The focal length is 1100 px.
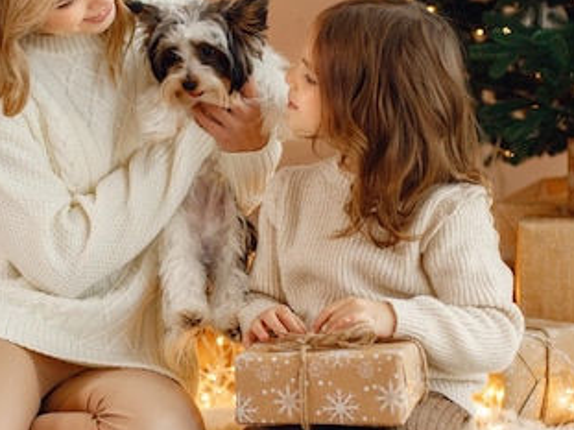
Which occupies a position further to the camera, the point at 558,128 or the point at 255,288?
the point at 558,128

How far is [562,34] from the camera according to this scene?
243 cm

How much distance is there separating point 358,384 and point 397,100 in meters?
0.49

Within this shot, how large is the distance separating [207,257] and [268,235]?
15 centimetres

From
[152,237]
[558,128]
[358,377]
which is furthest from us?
[558,128]

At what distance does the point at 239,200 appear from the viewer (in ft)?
6.97

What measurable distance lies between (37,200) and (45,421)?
391 mm

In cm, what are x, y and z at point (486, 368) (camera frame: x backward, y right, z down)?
(-186, 33, 26)

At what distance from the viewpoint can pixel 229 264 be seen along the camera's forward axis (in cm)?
210

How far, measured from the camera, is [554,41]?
2.40 m

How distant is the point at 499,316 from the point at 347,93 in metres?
0.45

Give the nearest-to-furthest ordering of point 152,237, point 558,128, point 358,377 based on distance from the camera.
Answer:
point 358,377
point 152,237
point 558,128

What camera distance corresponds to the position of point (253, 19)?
1942 mm

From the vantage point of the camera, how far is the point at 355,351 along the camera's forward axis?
1696mm

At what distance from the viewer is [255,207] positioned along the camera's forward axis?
218 centimetres

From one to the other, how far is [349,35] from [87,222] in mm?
576

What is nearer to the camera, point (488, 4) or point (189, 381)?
point (189, 381)

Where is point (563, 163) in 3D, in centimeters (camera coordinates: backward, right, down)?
(-382, 94, -18)

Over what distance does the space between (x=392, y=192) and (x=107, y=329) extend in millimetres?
589

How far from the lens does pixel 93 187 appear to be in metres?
2.07

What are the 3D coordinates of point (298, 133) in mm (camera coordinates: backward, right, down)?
(-1938, 19, -143)

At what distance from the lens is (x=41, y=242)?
6.34ft

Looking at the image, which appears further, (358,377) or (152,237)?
(152,237)
